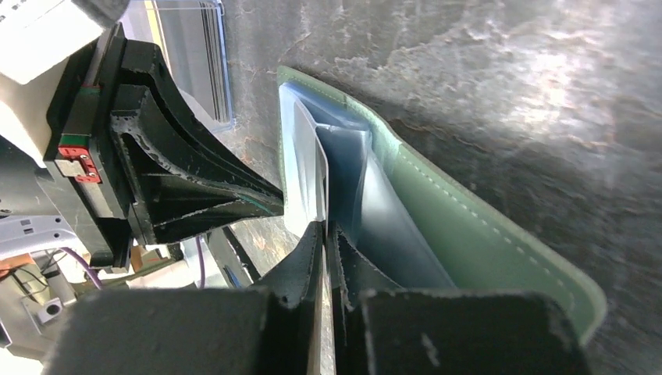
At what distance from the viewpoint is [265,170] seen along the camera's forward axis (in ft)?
0.792

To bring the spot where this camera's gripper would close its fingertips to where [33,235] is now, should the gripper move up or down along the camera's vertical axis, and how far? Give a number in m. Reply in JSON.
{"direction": "down", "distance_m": 0.038}

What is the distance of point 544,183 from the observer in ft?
0.272

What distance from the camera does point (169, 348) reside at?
3.0 cm

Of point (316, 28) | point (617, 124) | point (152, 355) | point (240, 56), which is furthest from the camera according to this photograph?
point (240, 56)

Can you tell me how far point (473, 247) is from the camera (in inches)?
4.18

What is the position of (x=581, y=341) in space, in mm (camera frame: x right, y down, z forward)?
(65, 39, 86)

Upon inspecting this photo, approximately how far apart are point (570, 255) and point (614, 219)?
0.014 m

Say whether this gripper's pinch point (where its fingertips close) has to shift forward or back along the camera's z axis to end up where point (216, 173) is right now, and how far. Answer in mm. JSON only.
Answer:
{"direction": "forward", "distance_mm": 19}

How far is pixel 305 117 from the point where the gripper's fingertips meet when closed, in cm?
5.2

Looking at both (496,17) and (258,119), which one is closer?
(496,17)

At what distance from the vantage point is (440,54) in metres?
0.096

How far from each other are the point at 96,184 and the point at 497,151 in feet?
0.450

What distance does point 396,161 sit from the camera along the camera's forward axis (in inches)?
4.87

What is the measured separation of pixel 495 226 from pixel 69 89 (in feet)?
0.493

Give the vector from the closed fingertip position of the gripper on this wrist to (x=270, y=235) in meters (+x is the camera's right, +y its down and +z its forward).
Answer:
(-0.047, 0.021, 0.128)

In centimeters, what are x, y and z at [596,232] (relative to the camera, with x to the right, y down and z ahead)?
(6.1, 1.0, 7.7)

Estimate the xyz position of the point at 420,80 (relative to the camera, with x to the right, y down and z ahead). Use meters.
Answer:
(0.028, -0.034, 0.105)

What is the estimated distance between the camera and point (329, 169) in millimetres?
149

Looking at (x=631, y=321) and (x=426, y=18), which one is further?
(x=426, y=18)

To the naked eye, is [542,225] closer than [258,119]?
Yes

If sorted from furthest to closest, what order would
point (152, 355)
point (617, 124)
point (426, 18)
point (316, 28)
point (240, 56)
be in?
1. point (240, 56)
2. point (316, 28)
3. point (426, 18)
4. point (617, 124)
5. point (152, 355)

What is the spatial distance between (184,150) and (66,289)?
95.9cm

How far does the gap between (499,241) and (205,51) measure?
0.231 meters

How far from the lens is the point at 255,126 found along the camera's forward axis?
0.231 meters

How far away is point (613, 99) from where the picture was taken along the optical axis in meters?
0.067

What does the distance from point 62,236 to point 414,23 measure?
1.601ft
